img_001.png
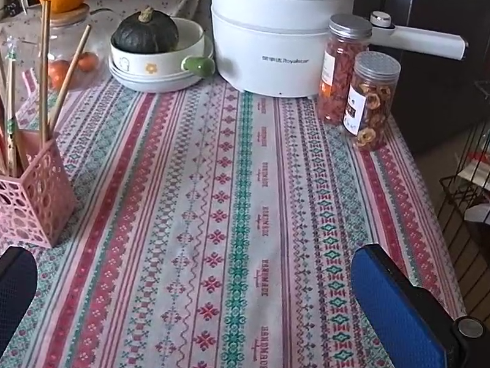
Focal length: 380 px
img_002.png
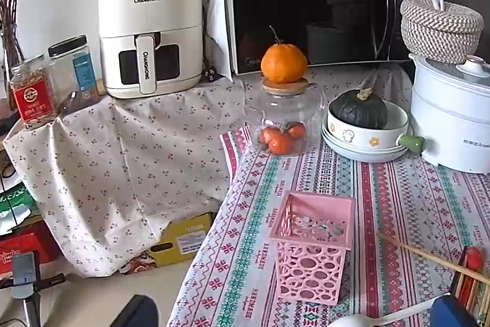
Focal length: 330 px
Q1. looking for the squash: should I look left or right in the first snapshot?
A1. left

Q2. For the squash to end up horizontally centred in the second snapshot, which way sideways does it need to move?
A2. left

